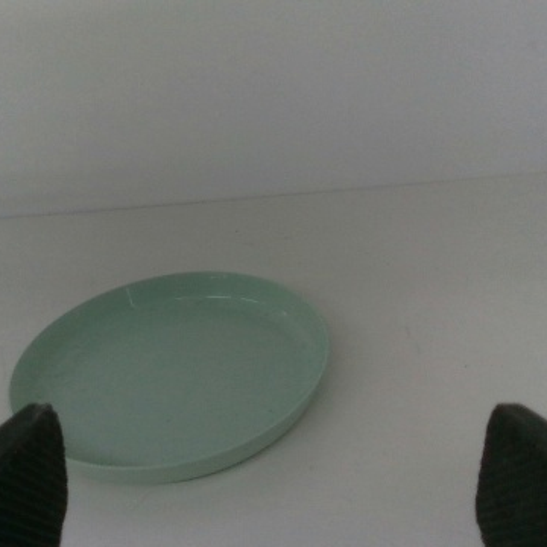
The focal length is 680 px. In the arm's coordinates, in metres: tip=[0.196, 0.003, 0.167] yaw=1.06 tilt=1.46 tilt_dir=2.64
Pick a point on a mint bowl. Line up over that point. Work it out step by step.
Mint bowl: at (175, 373)
Where the gripper would land: below the picture
Gap right in the picture ≈ -0.060 m
Gap up in the picture ≈ 0.247 m
Picture right, in the arm's axes = (cos(yaw), sin(yaw)) = (cos(1.06), sin(1.06)) = (0.489, 0.872)
Picture up, in the arm's axes = (-sin(yaw), cos(yaw)) = (-0.872, 0.489)
Move = gap right × picture right + gap up × picture up = -0.060 × (0.489, 0.872) + 0.247 × (-0.872, 0.489) = (-0.245, 0.068) m
New position = tip + move = (0.196, 0.003) + (-0.245, 0.068) = (-0.049, 0.071) m
Distance to move = √((-0.245)² + 0.068²) = 0.254 m
Lined up already (within 0.02 m)? 0.254 ≥ 0.02, so no
